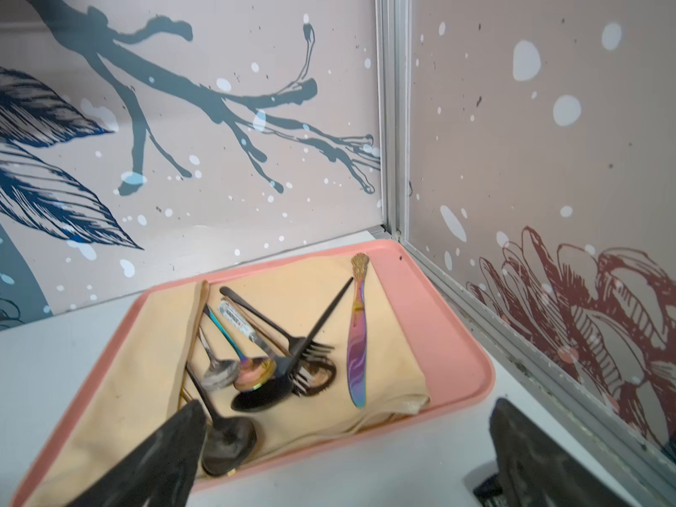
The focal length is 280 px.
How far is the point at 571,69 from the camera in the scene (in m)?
0.231

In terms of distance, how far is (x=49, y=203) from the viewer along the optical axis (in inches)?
16.65

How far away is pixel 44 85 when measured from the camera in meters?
0.372

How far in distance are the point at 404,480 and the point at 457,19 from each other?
0.432m

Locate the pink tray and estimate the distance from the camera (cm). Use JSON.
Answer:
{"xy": [456, 351], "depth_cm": 28.3}

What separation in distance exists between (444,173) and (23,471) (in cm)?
52.4

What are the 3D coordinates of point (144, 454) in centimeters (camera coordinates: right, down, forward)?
(-4.7, 4.5, 7.0)

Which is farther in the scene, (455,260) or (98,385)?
(455,260)

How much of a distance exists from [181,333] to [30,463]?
0.450 feet

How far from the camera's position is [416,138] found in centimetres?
45.5

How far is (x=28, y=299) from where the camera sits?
45.7cm

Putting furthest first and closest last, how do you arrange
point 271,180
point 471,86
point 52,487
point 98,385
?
point 271,180 > point 471,86 > point 98,385 > point 52,487

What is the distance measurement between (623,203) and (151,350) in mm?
457

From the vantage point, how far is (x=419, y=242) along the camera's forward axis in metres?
0.524

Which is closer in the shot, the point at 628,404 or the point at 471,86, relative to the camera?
the point at 628,404

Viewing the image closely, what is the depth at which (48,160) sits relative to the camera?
40.3 centimetres

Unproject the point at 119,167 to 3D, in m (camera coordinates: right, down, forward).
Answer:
(-0.327, -0.120, 0.430)

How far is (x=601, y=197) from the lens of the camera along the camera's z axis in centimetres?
23.6
